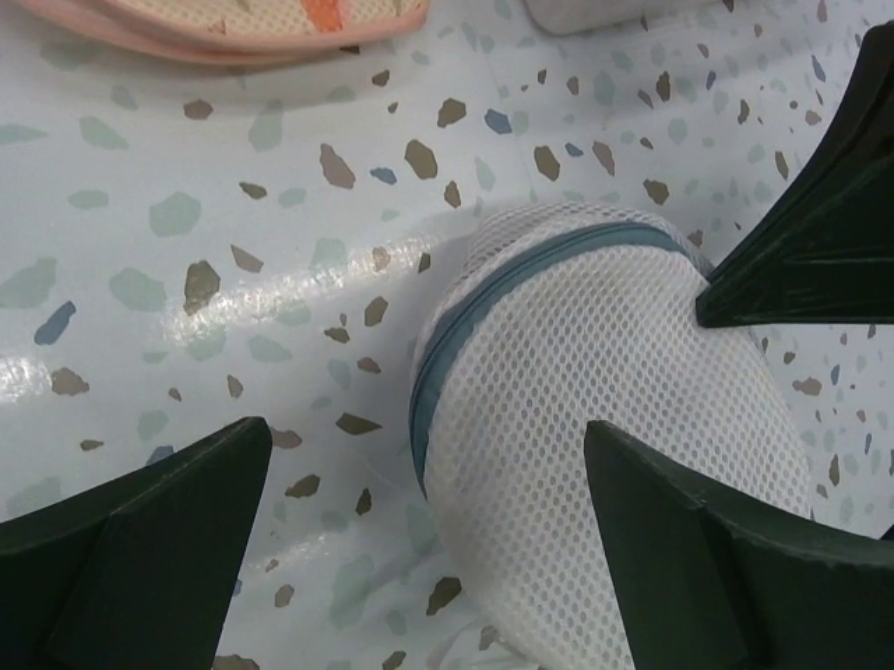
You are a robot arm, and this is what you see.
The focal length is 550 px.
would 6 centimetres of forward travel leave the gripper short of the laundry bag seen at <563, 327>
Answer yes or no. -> No
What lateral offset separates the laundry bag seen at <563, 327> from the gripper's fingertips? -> 4.6 centimetres right.
